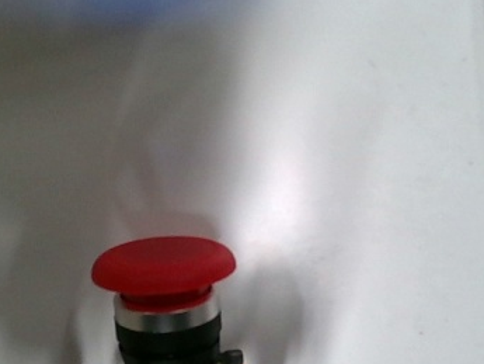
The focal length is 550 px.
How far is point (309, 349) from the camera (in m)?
0.18
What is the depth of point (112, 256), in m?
0.15
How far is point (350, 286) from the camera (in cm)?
17.6
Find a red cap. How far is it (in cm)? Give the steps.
Pixel: (157, 273)
Endpoints: (91, 274), (230, 274)
Apparent span = 230 − 91 = 139 px
Actual span ≈ 3.8 cm
Depth = focal length × actual span / apparent span = 550 × 3.8 / 139 = 15.0 cm
